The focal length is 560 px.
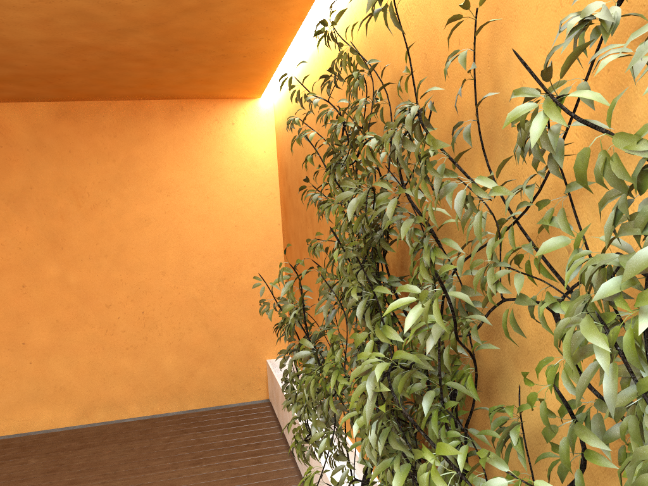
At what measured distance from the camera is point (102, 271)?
5.25m

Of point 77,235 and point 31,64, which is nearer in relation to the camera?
point 31,64

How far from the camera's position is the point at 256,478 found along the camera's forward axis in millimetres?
3941

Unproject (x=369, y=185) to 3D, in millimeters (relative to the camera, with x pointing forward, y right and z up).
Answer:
(1755, 142, 181)

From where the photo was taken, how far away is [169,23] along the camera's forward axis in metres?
3.27

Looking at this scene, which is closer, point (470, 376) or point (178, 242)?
point (470, 376)

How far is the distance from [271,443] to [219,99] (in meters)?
3.19

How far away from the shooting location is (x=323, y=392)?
178cm

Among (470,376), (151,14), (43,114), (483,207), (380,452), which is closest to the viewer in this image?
(380,452)

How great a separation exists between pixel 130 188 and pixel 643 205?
5.02 meters

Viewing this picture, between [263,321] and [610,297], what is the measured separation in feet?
16.1

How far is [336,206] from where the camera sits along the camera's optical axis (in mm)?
2265

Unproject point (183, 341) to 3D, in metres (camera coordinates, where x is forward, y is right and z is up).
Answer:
(5.45, -1.36, -0.96)

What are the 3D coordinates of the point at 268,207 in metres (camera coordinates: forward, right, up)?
(5.58, -0.55, 0.35)

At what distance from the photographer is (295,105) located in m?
4.47

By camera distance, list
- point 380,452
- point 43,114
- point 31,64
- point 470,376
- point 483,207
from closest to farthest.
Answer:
point 380,452, point 470,376, point 483,207, point 31,64, point 43,114

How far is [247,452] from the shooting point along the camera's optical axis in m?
4.38

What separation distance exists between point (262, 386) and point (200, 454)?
1.29 metres

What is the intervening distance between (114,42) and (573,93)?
3303 mm

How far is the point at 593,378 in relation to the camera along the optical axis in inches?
50.5

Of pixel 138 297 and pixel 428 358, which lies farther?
pixel 138 297

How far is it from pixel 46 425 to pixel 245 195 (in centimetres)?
283

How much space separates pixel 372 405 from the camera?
1252mm
